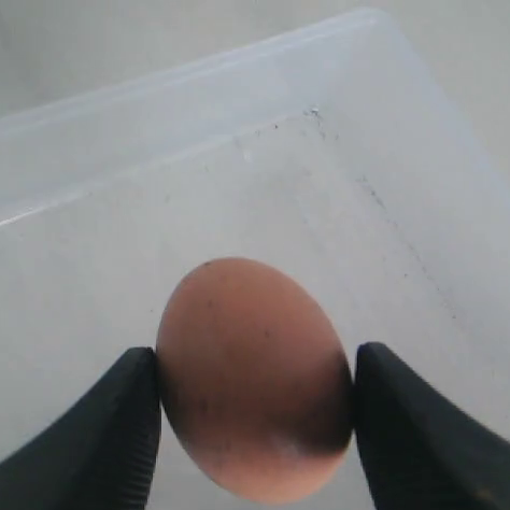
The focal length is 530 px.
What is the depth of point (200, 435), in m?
0.106
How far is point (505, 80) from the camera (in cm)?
30.6
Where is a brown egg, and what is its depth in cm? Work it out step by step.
Position in the image: (253, 365)
Opposite edges: (162, 391), (347, 369)
Span in the image = √((347 − 162)² + (391 − 369)²) = 186 px
True span ≈ 3.9 cm
Depth = focal length × true span / span in the image = 530 × 3.9 / 186 = 11.1 cm
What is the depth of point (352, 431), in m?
0.113
